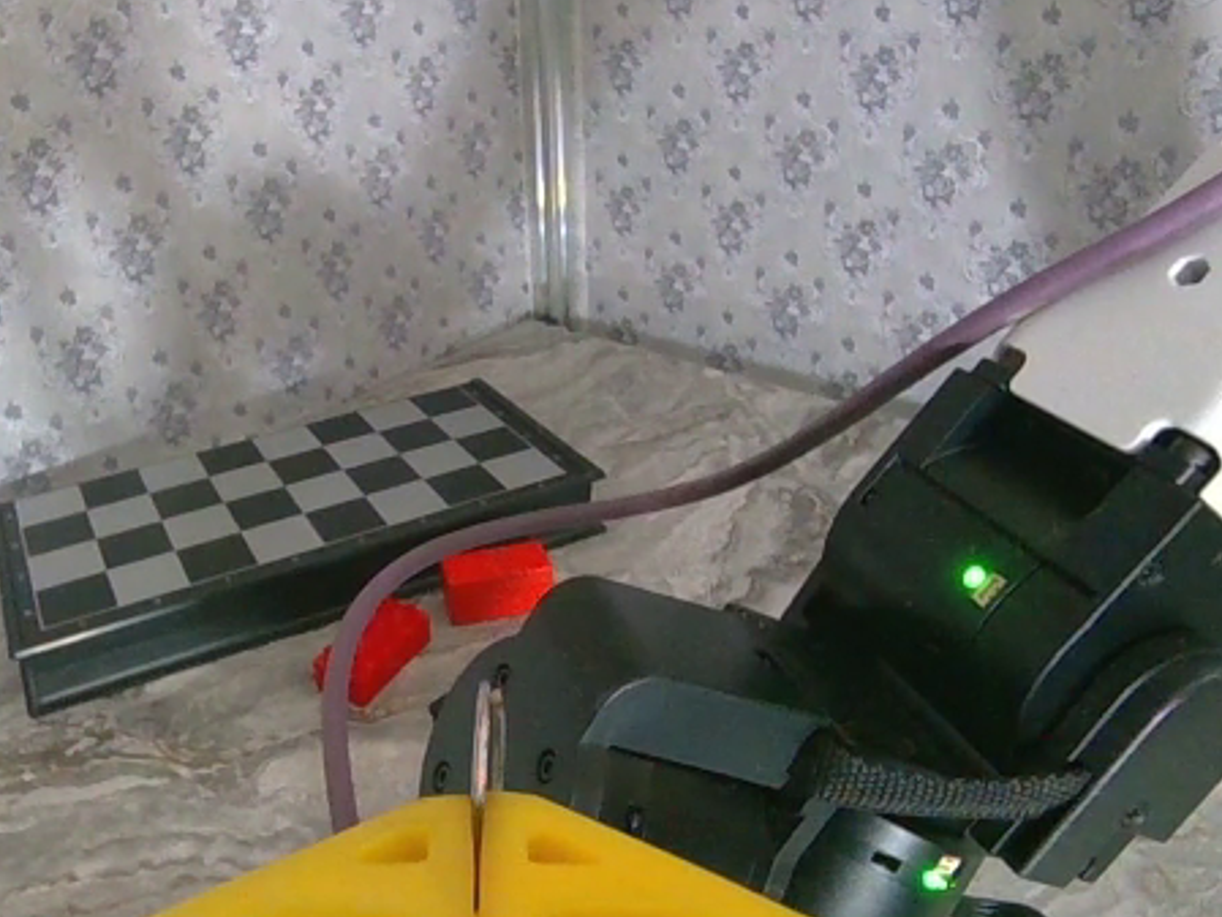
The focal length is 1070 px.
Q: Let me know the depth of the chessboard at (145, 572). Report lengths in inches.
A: 23.8
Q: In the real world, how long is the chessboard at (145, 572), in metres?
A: 0.352
